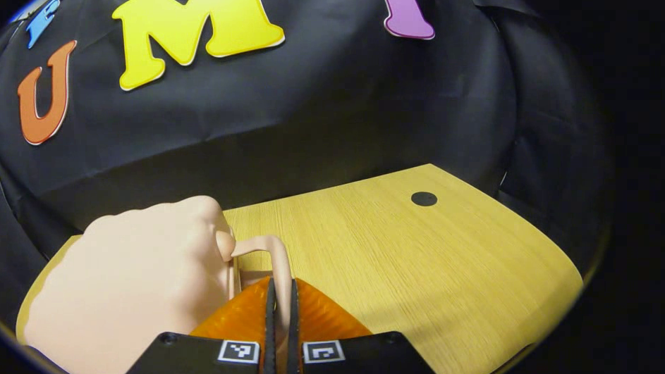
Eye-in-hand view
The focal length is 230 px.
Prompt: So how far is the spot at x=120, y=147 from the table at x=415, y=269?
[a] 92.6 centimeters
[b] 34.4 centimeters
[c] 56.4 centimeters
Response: c

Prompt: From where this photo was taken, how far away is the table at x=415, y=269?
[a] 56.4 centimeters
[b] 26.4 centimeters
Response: b

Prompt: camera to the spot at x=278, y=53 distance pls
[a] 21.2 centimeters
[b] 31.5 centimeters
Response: b

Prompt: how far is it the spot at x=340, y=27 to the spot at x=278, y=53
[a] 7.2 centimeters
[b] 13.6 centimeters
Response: b

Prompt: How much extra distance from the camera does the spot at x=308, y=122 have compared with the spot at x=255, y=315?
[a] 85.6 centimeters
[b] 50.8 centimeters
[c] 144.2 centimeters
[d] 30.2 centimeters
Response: d

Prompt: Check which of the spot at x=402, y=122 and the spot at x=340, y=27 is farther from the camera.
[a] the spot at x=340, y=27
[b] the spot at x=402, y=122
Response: b

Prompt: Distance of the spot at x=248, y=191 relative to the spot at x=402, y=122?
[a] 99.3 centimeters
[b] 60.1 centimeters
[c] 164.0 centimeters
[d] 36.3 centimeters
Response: d

